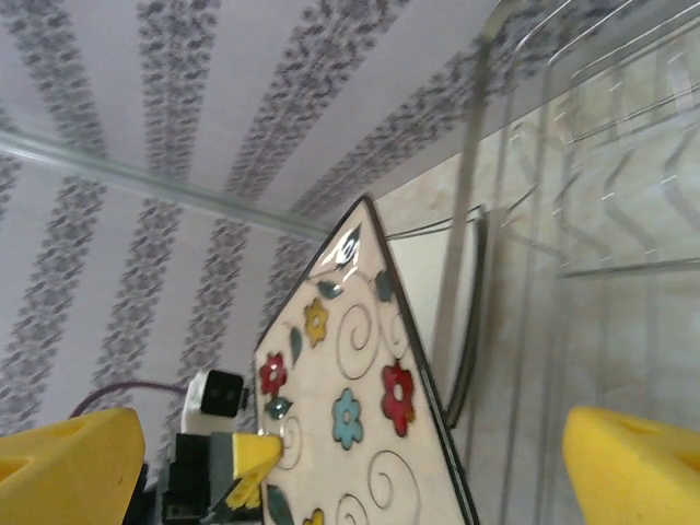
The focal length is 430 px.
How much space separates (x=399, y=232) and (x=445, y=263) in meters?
0.142

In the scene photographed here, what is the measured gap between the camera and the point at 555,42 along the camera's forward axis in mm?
337

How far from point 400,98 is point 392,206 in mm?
235

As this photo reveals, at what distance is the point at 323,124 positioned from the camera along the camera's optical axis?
0.531 meters

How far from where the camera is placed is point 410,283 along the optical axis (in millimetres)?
563

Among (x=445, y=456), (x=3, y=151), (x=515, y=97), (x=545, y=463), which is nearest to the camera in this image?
(x=445, y=456)

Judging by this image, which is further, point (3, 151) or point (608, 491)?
point (3, 151)

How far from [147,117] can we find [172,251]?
0.291 meters

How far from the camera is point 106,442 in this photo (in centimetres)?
8.1

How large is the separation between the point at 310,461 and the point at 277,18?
36.0 centimetres

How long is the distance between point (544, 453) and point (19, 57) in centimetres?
68.7

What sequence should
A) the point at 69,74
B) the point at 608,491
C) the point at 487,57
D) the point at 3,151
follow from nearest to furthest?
the point at 608,491, the point at 487,57, the point at 69,74, the point at 3,151

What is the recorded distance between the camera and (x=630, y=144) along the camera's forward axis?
31.4cm

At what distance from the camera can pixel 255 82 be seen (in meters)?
0.473

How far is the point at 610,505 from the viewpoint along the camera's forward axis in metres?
0.079

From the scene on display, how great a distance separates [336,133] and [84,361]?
0.588 meters

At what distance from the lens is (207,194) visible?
83.5 centimetres

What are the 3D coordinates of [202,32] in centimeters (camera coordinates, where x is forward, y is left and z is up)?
(40.7, 14.1, 22.4)

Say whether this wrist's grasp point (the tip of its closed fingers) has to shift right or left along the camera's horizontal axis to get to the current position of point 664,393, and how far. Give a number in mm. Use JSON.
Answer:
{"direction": "right", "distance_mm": 188}

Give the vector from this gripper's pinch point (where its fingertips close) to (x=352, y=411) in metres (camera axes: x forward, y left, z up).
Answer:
(0.160, -0.001, -0.050)

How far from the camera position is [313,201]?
0.804 meters

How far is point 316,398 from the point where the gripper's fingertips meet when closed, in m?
0.211

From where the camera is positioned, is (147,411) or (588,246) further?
(147,411)

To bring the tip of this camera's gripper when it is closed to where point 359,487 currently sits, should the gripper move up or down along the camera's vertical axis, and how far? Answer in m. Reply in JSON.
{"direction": "down", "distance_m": 0.086}

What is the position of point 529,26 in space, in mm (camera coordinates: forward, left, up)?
(329, -139, 186)

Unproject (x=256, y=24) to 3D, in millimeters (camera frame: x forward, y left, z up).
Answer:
(384, 84, 218)

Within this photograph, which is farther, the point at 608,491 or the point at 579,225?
the point at 579,225
